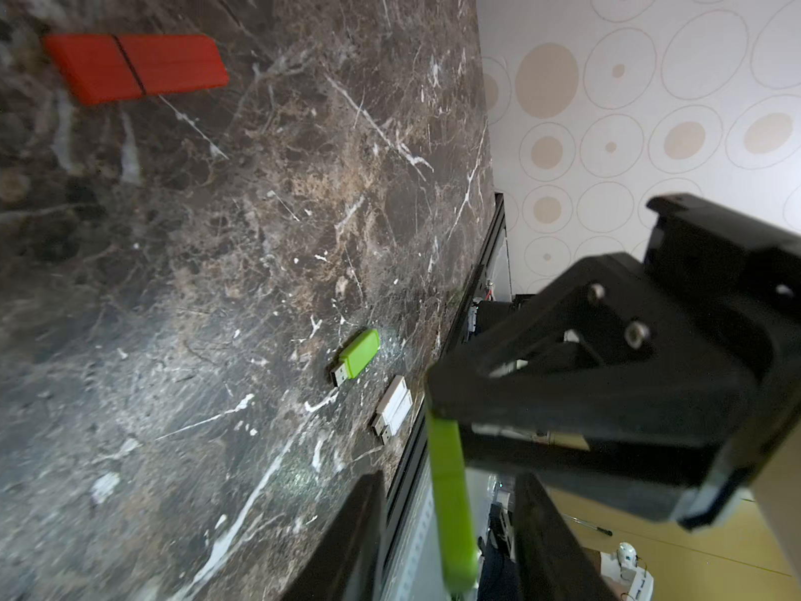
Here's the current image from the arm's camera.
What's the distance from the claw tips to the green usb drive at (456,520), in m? About 0.018 meters.
